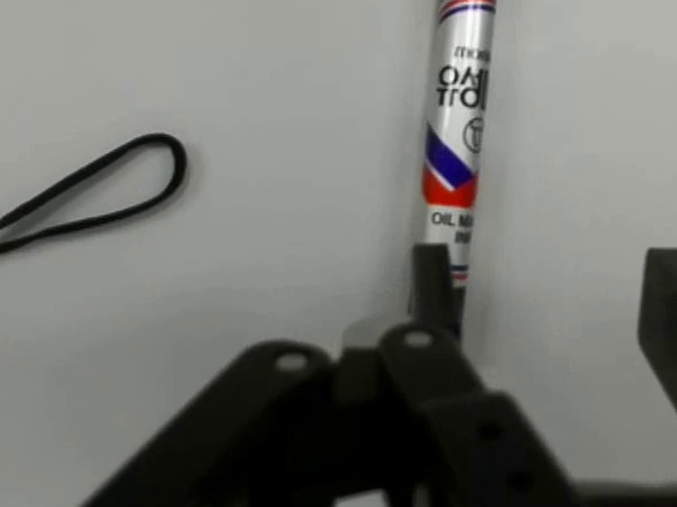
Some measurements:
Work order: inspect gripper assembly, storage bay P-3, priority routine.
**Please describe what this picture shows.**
A black robotic gripper is positioned over a plain light grey surface on which a printed pen-like marker and a looped black cord are lying.

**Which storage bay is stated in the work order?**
Storage bay P-3

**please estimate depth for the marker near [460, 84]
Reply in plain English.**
21.9 centimeters or so.

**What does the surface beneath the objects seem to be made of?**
It seems to be made of a smooth, light-coloured material, possibly a laminate or plastic.

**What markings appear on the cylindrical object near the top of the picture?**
It bears printed lettering along with red and blue bands on a silver and white body.

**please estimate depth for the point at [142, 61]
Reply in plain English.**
Its depth is about 23.9 centimeters.

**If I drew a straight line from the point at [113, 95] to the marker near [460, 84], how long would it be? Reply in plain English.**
That's roughly 9.7 centimeters.

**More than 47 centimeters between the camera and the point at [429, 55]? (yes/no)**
No

